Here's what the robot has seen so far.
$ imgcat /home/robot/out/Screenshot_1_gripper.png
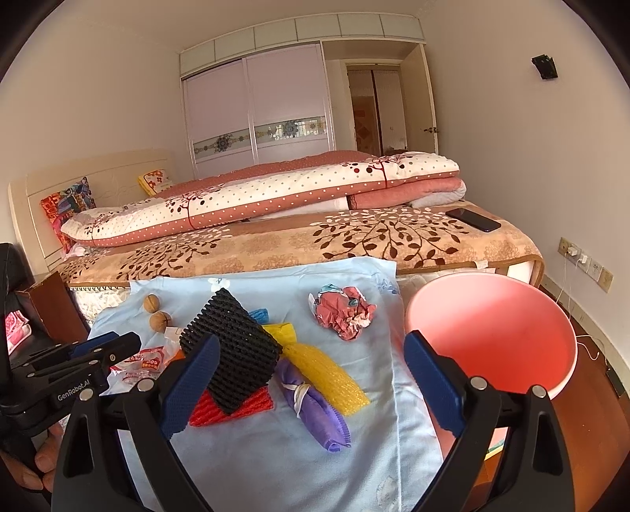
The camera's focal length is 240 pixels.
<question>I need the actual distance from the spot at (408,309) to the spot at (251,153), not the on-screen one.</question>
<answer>Approximately 2.737 metres</answer>
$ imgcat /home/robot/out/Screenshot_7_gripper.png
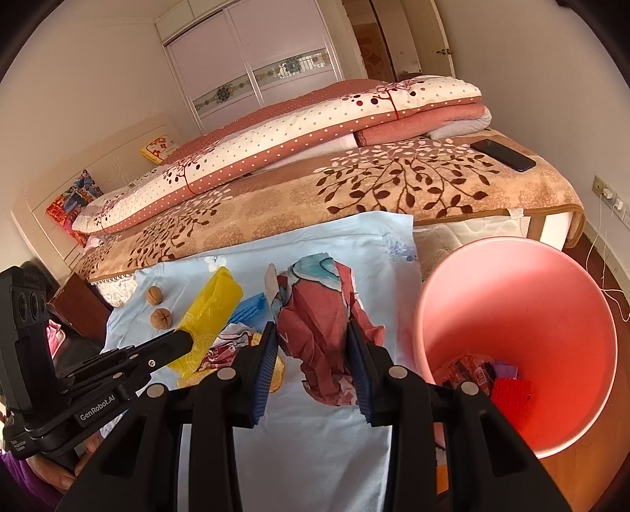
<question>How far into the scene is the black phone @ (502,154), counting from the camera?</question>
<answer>Approximately 0.347 metres</answer>
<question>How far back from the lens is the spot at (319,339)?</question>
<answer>Approximately 0.105 metres</answer>
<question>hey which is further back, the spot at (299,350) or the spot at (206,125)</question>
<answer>The spot at (206,125)</answer>
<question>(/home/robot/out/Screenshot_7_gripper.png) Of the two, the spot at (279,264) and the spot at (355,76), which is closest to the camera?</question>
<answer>The spot at (279,264)</answer>
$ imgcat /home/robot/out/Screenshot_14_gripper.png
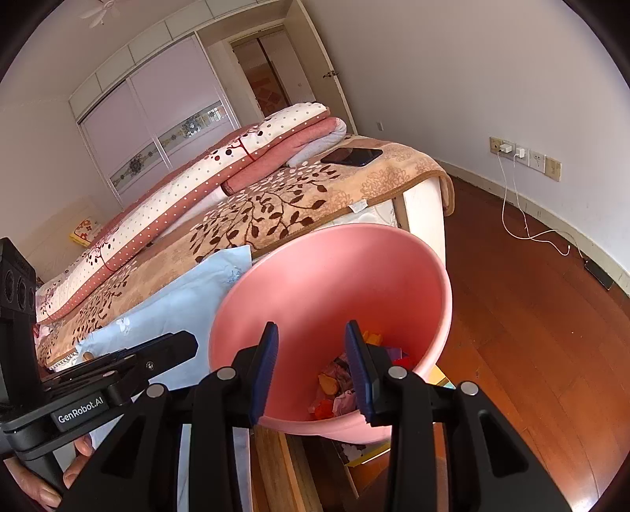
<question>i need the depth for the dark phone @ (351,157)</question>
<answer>Approximately 0.493 metres</answer>
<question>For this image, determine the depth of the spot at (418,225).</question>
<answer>Approximately 0.483 metres</answer>
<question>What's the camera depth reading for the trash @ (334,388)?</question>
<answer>Approximately 0.336 metres</answer>
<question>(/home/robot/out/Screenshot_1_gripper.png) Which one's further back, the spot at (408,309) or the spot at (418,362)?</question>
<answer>The spot at (408,309)</answer>
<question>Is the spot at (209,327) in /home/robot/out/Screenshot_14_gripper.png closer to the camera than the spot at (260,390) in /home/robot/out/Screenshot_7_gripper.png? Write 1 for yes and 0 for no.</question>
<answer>0</answer>
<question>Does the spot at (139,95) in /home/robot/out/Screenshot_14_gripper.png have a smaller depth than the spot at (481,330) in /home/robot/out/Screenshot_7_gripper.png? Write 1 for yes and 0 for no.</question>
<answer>0</answer>
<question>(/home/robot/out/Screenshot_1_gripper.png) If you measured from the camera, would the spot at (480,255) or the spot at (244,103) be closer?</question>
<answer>The spot at (480,255)</answer>
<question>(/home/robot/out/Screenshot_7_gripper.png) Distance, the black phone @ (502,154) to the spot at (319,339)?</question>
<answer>Approximately 0.533 metres</answer>
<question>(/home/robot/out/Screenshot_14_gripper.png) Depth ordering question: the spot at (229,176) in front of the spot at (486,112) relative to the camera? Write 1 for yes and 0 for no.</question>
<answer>1</answer>
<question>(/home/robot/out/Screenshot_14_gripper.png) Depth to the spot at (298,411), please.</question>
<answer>Approximately 0.290 metres</answer>
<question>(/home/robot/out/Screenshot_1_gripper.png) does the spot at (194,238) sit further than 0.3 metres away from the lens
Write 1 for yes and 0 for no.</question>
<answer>1</answer>
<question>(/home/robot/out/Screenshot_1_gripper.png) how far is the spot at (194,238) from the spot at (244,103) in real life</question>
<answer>Approximately 2.392 metres</answer>
